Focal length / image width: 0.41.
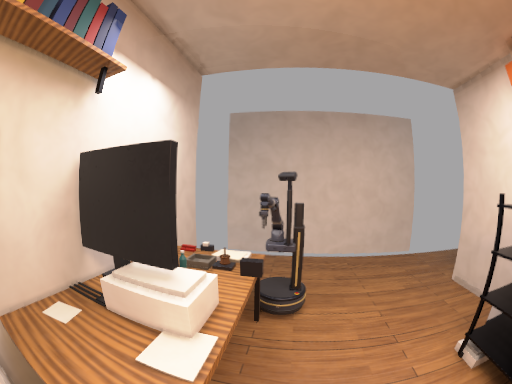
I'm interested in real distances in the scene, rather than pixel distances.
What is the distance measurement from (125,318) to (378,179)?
4.596m

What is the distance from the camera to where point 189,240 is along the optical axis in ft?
8.589

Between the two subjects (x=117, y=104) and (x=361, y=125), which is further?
(x=361, y=125)

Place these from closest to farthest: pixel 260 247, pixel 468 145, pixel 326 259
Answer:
pixel 468 145 → pixel 326 259 → pixel 260 247

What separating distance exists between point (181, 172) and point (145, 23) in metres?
1.718

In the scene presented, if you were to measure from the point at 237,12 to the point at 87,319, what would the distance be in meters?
2.494

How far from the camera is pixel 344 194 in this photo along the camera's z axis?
4085mm

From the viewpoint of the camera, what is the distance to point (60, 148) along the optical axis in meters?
0.858

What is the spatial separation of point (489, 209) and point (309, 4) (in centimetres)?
316.8

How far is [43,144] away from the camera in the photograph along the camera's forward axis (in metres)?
0.731

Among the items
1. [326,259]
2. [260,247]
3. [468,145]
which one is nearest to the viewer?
[468,145]

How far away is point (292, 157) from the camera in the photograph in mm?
4254

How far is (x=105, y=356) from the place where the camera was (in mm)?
483

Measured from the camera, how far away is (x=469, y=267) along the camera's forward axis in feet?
5.846

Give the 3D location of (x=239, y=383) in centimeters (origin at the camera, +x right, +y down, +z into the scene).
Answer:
(-11.7, 135.3, 106.7)

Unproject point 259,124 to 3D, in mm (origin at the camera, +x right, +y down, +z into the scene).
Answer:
(74, -1433, 4355)

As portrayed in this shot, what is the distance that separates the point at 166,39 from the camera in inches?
68.65

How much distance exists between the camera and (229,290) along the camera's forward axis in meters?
1.209

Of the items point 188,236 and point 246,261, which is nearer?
point 246,261

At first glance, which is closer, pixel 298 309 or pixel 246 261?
pixel 246 261

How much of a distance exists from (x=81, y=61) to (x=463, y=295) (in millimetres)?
4459

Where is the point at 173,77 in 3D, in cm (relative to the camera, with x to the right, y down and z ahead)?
(-92.8, -128.8, 202.6)

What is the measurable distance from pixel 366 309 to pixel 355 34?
3.024 meters
